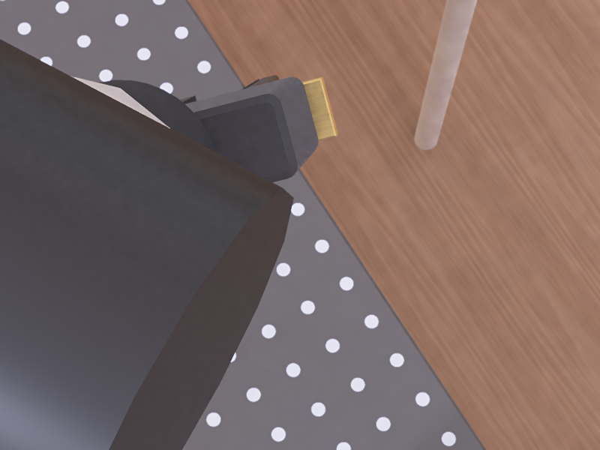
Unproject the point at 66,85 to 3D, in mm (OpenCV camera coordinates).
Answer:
(-51, -31, 328)

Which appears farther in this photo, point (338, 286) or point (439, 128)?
point (439, 128)

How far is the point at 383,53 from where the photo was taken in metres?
1.83

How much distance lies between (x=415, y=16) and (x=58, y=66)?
893 mm

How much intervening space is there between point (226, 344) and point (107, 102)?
7.0 centimetres

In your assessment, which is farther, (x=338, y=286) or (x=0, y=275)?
(x=338, y=286)

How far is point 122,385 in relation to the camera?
286mm

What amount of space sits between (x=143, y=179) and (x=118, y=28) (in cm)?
73.5

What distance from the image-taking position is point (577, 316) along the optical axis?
1.73 meters

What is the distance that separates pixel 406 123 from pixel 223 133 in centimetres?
133.9

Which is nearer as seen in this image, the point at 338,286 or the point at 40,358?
the point at 40,358

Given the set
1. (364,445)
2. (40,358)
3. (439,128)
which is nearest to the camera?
(40,358)

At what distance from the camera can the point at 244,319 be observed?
1.222 feet

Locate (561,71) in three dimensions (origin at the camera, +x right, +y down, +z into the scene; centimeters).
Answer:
(32.0, -18.8, 182.1)

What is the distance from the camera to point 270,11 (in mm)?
1842

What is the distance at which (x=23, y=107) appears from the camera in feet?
1.02

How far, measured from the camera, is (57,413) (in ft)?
0.95

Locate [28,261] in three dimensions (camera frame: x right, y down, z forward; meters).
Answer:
(-0.053, 0.007, 0.293)

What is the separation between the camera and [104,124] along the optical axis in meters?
0.32

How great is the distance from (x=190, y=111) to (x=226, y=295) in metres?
0.15

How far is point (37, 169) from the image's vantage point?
0.30m

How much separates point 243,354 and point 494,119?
2.987 feet

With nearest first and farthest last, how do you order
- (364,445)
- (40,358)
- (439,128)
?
1. (40,358)
2. (364,445)
3. (439,128)
